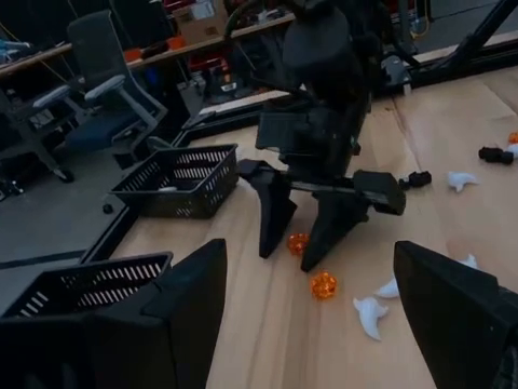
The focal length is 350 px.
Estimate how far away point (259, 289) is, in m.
0.323
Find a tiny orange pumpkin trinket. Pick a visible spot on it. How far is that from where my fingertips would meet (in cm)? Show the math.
Where the fingertips would meet: pixel (328, 258), depth ≈ 11.0 cm
Tiny orange pumpkin trinket: pixel (323, 282), depth ≈ 30.0 cm
Ahead = object depth - fingertip depth = 30.0 - 11.0 = 19.0 cm
Right of the fingertips ≈ 1.3 cm
Down from the fingertips ≈ 5.4 cm
Straight-line distance = √(ahead² + right² + down²) = √(19.0² + 1.3² + 5.4²) = 19.8 cm
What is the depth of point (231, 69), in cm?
256.1
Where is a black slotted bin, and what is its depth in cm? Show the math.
Location: (193, 172)
Opposite edges: (116, 185), (236, 180)
Size in pixels = √((236 - 116)² + (185 - 180)²) = 120 px
Real size ≈ 16.5 cm
Depth = focal length × real size / size in pixels = 350 × 16.5 / 120 = 48.1 cm
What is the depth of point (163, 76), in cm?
315.6
